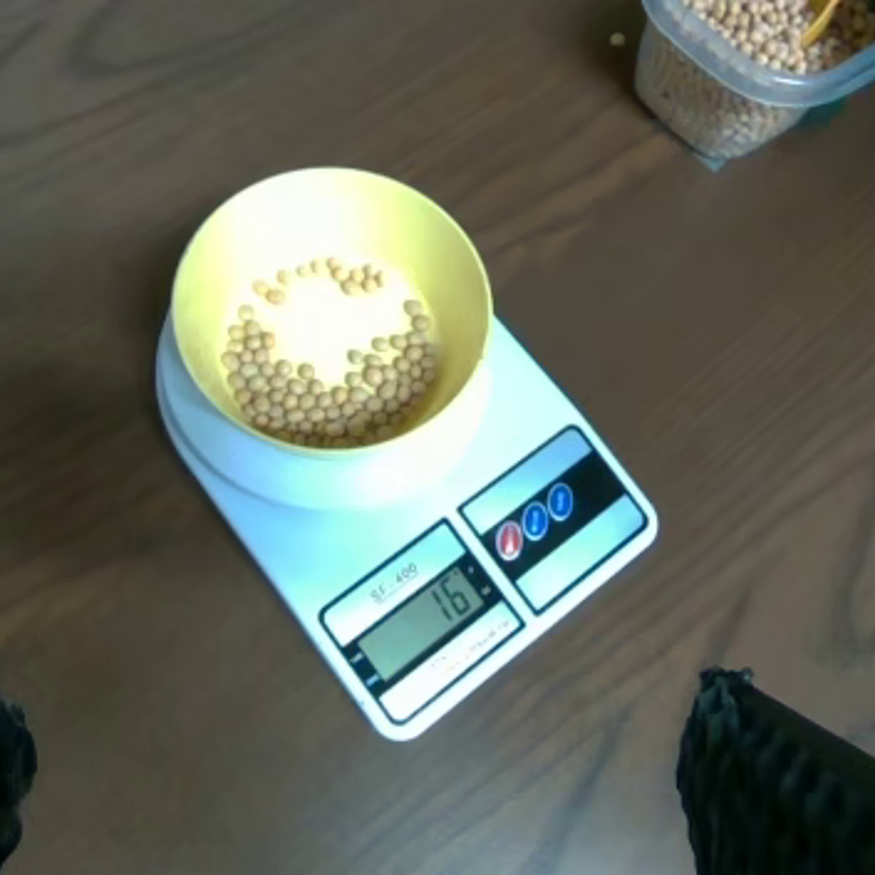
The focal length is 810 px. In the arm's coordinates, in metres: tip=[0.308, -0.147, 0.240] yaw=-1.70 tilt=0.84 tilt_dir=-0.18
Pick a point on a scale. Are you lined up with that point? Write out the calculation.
Scale: at (430, 581)
Where the gripper would land, going straight down: (324, 761)
Error right in the image: about 0.041 m
Error up in the image: about 0.070 m
Image right, in the arm's axes = (cos(yaw), sin(yaw)) = (cos(-1.70), sin(-1.70)) = (-0.129, -0.992)
Image up, in the arm's axes = (-sin(yaw), cos(yaw)) = (0.992, -0.129)
Move = error right * image right + error up * image up = 0.041 * (-0.129, -0.992) + 0.070 * (0.992, -0.129) = (0.064, -0.050) m
New position = tip + move = (0.308, -0.147) + (0.064, -0.050) = (0.372, -0.197) m
Distance to move = sqrt(0.064^2 + (-0.050)^2) = 0.081 m
Lined up (within 0.02 m)? 0.081 >= 0.02, so no
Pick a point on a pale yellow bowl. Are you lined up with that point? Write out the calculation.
Pale yellow bowl: at (323, 211)
Where the gripper would land, going straight down: (324, 761)
Error right in the image: about -0.006 m
Error up in the image: about 0.211 m
Image right, in the arm's axes = (cos(yaw), sin(yaw)) = (cos(-1.70), sin(-1.70)) = (-0.129, -0.992)
Image up, in the arm's axes = (-sin(yaw), cos(yaw)) = (0.992, -0.129)
Move = error right * image right + error up * image up = -0.006 * (-0.129, -0.992) + 0.211 * (0.992, -0.129) = (0.210, -0.021) m
New position = tip + move = (0.308, -0.147) + (0.210, -0.021) = (0.518, -0.168) m
Distance to move = sqrt(0.210^2 + (-0.021)^2) = 0.211 m
Lined up (within 0.02 m)? 0.211 >= 0.02, so no
